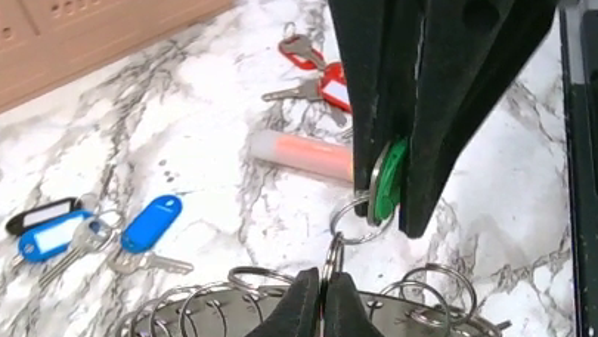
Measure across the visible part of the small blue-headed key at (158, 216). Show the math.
Physical size ≈ 4.6 cm
Endpoints: (126, 249), (177, 198)
Size in the image = sqrt((177 - 126)^2 + (249 - 198)^2) = 72 px
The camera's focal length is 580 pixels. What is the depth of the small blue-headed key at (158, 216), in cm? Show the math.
Depth = focal length * physical size / size in the image = 580 * 4.6 / 72 = 37.1 cm
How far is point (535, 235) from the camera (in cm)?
34.3
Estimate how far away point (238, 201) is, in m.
0.377
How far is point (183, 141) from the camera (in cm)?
41.8
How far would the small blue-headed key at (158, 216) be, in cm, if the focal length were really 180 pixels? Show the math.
Depth = focal length * physical size / size in the image = 180 * 4.6 / 72 = 11.5 cm
